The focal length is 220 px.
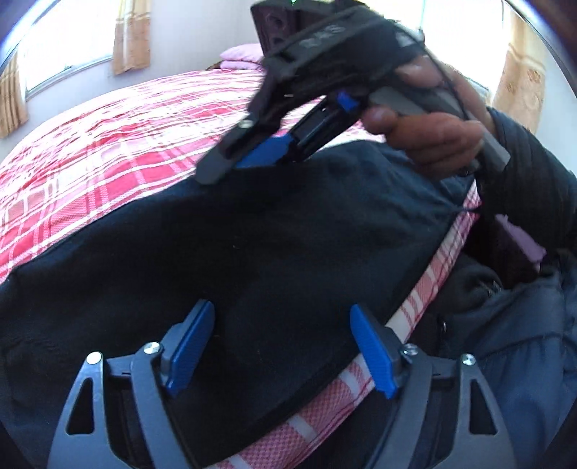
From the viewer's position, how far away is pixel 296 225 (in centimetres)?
14.1

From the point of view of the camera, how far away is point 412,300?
0.433 ft

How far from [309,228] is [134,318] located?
117 mm

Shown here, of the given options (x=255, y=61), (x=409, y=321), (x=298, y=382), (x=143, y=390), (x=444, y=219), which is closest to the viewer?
(x=143, y=390)

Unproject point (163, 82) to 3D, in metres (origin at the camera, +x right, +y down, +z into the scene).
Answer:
(-0.481, -0.664, 0.619)

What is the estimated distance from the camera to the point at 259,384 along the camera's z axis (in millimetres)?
85

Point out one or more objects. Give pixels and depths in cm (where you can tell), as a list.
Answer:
- red plaid bed [90,144]
- dark pants [252,235]: 13.1 cm

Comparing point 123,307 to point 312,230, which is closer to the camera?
point 123,307

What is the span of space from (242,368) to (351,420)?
6.9cm

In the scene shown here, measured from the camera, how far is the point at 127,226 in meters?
0.103

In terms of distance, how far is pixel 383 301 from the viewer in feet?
0.398

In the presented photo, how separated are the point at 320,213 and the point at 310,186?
1.01 inches

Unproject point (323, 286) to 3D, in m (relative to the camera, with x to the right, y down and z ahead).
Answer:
(0.023, 0.023, 0.120)

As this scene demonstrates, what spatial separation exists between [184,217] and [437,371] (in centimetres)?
14.4

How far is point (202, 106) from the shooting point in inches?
12.84

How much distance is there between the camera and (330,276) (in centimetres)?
12.5

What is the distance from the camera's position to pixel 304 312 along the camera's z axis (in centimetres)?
10.9

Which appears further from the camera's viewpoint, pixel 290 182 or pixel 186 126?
pixel 186 126
